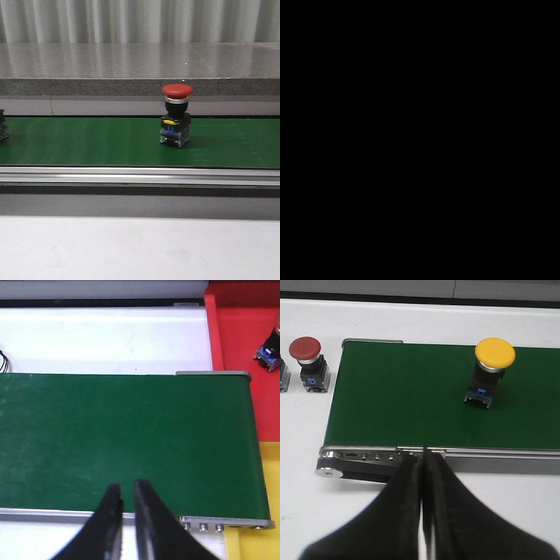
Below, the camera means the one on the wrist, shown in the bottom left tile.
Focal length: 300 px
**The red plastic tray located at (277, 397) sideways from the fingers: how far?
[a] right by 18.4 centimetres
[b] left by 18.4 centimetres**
[a] right by 18.4 centimetres

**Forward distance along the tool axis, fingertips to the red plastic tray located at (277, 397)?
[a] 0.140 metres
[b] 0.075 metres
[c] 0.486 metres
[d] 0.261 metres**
[d] 0.261 metres

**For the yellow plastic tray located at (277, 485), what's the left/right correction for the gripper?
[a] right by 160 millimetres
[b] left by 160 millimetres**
[a] right by 160 millimetres

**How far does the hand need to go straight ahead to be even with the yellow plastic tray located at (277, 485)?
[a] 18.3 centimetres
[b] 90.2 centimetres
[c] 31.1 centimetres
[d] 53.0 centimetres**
[a] 18.3 centimetres

